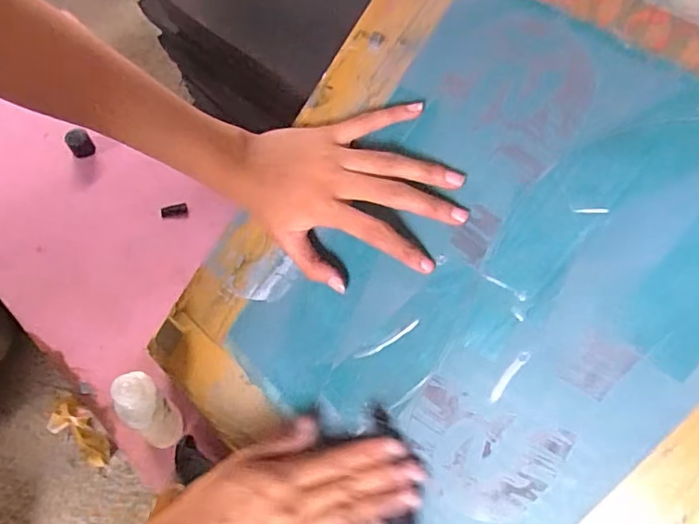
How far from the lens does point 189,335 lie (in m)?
0.426

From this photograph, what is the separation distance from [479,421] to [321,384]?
108 mm

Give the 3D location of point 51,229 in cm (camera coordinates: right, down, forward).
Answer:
(-30.7, -3.3, 54.3)

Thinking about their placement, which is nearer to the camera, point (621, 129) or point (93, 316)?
point (621, 129)

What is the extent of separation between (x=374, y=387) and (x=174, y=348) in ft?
0.567

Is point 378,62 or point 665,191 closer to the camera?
point 665,191

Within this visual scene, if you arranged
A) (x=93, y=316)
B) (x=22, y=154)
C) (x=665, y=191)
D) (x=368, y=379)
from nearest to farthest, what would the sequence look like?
(x=665, y=191) < (x=368, y=379) < (x=93, y=316) < (x=22, y=154)

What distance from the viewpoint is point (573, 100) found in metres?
0.316

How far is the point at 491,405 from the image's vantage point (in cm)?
33.2

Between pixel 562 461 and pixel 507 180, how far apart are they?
0.166m

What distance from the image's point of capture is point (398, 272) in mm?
357

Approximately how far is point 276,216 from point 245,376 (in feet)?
0.421

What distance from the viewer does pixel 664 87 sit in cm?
29.7

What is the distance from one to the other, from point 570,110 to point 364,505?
0.901 ft

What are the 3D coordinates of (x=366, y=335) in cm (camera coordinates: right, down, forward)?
(1.1, 5.0, 36.5)

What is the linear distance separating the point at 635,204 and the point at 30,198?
1.836ft

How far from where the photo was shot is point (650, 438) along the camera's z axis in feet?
0.959

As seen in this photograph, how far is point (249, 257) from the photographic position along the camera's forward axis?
40.6 centimetres

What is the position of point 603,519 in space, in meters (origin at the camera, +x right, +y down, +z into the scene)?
(0.139, 0.141, 0.302)

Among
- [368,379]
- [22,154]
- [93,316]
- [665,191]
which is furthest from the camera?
[22,154]

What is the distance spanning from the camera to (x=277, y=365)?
1.298 ft

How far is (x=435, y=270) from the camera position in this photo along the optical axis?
346 millimetres

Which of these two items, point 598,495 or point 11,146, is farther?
point 11,146
